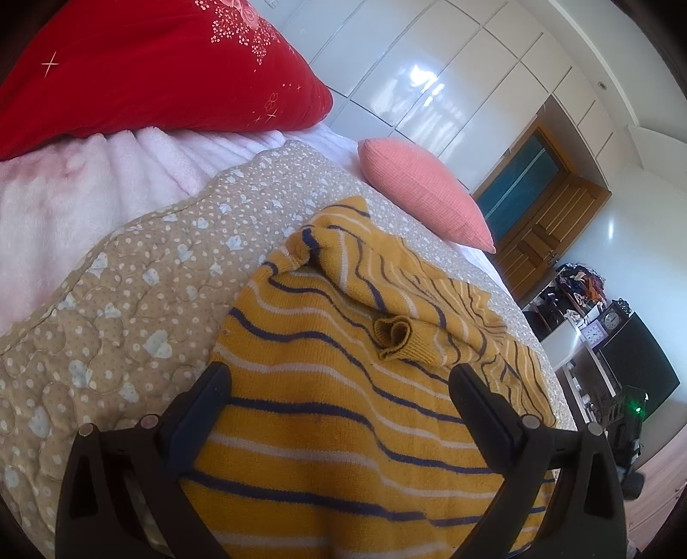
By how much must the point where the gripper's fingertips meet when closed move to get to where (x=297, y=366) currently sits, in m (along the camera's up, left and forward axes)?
(-0.002, 0.020, -0.012)

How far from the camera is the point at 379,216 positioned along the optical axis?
1.402 ft

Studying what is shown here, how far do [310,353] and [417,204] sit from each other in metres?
0.545

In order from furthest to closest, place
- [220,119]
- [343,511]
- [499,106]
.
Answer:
[499,106], [220,119], [343,511]

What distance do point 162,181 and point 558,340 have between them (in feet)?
7.332

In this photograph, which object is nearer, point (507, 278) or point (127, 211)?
point (127, 211)

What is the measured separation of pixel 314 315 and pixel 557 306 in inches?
103.33

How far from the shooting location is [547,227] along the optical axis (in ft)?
7.866

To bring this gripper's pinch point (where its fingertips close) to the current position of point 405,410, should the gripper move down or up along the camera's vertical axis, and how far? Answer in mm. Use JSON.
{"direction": "down", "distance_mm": 44}

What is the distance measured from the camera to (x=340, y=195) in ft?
1.303

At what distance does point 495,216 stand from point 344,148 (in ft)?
9.878

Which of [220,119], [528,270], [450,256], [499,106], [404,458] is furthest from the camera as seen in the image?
[528,270]

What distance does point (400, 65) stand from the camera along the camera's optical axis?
1516 mm

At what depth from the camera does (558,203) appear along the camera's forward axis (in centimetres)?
232.3

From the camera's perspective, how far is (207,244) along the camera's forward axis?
0.162 metres

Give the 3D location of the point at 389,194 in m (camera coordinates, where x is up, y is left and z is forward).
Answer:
(0.215, -0.114, 0.581)

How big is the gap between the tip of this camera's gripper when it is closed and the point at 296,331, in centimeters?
2.7

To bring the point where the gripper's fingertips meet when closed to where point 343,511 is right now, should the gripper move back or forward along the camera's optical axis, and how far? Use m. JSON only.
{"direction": "back", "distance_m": 0.060}

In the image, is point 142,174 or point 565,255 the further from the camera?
point 565,255

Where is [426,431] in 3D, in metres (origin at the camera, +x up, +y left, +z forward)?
(-0.094, -0.056, 0.147)

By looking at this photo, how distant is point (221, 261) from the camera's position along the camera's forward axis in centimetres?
16.2

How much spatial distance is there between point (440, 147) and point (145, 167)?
7.530 feet

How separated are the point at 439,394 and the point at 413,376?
2.8cm

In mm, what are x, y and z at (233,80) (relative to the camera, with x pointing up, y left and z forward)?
(250, 130, 228)

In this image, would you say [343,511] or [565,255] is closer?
[343,511]

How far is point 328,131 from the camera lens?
106.7 centimetres

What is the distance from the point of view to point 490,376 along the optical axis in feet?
0.809
